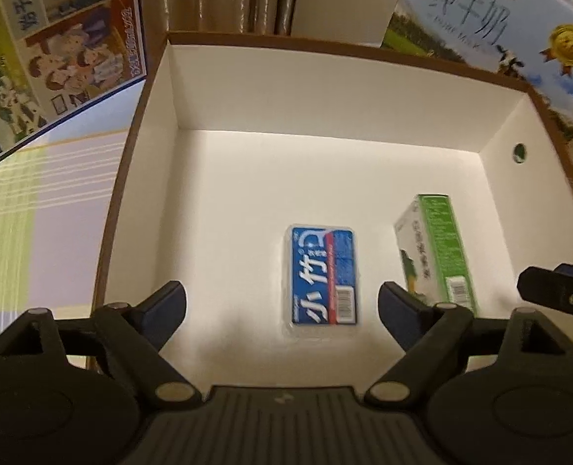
Input: Give me the depth of the spot at (290, 212). (in inches) Digits only.
Output: 12.7
Input: Which is closer to where the photo was taken from, the spot at (110, 212) or the spot at (421, 157)?
Output: spot at (110, 212)
Input: How far off is the spot at (349, 182) from whoever took this picture (inches)? Digits only.
Output: 13.5
Input: Is the gap between the camera and the spot at (521, 230) smaller than 16 inches? (Y/N)
Output: Y
Input: So how far is the spot at (349, 182) from the spot at (290, 212) (inches)? Digits only.
Output: 2.6
Input: What's the camera's distance to the spot at (228, 297) (inches)? Digits only.
Output: 11.1
Input: Under 20 inches from the camera, the spot at (537, 94)? (Y/N)
Output: Y
